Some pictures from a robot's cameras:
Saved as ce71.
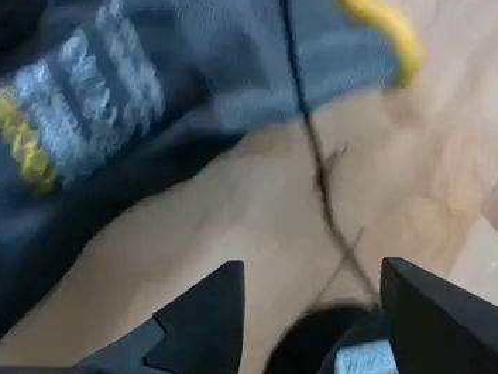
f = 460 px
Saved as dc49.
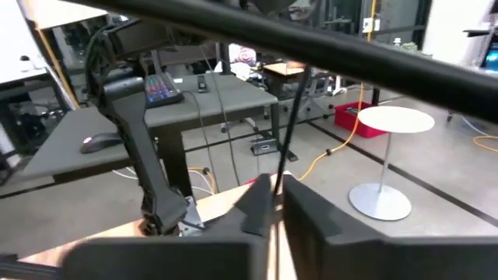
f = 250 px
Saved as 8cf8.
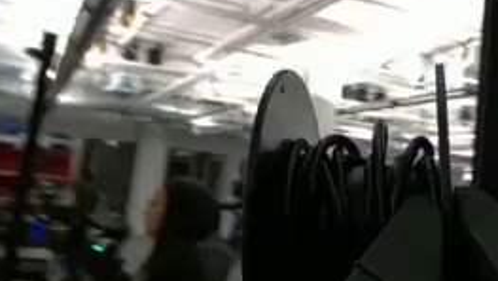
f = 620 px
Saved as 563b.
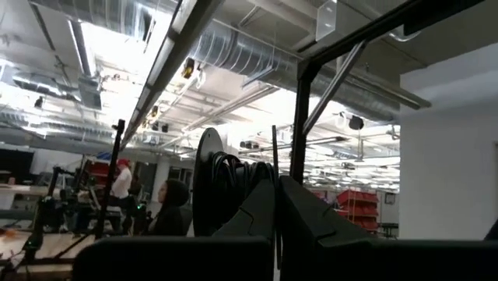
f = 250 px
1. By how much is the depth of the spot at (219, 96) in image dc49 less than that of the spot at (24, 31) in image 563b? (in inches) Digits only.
88.6
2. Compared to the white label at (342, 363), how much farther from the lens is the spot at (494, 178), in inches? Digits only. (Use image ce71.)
1.7
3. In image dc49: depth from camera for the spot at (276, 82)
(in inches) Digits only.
93.1
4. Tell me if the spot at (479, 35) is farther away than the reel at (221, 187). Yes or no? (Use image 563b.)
yes
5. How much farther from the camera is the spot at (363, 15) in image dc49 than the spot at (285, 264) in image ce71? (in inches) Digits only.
136.0
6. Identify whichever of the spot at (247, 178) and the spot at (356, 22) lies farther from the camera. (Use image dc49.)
spot at (356, 22)
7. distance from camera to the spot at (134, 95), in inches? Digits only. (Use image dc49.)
16.8
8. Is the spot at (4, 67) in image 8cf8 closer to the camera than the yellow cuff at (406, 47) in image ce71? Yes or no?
no
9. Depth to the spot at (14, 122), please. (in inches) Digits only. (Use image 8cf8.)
232.6
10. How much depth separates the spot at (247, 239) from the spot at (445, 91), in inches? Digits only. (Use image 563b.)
125.0
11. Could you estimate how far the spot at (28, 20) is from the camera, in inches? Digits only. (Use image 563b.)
116.3
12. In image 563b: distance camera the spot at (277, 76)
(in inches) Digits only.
115.5
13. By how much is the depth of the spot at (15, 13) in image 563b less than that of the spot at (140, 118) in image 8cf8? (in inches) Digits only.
111.7
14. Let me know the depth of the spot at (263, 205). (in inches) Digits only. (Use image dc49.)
2.9
